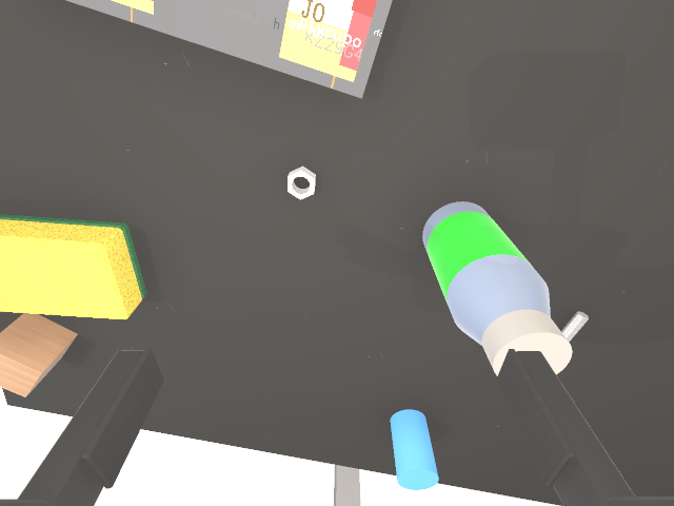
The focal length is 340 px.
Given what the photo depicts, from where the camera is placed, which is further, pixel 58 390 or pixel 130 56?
pixel 58 390

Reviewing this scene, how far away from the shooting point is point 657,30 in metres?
0.168

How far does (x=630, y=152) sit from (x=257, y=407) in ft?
1.144

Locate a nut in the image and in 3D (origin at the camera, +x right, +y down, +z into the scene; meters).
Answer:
(295, 189), at (-0.025, -0.039, 0.209)

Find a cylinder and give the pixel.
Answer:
(413,450)

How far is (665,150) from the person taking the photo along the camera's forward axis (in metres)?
0.198

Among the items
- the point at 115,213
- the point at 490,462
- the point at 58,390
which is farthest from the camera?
the point at 490,462

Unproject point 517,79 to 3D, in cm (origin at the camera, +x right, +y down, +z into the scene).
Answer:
(9.5, -9.1, 18.0)

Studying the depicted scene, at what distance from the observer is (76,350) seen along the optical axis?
0.966 ft

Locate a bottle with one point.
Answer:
(492, 286)

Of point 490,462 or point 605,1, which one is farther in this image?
point 490,462

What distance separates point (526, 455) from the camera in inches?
14.37

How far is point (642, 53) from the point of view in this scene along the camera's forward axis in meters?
0.173

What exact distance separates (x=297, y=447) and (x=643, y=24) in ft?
1.384

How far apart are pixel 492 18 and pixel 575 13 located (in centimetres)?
3.9

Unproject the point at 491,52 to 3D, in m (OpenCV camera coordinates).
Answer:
(0.079, -0.102, 0.174)

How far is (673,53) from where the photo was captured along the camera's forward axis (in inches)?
6.80

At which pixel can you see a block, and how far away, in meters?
(31, 351), 0.254 meters

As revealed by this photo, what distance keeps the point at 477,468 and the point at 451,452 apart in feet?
0.151

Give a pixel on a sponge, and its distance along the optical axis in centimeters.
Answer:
(68, 268), 21.3 centimeters

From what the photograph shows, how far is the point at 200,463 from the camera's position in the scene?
6.962ft

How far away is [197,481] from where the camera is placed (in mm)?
2238
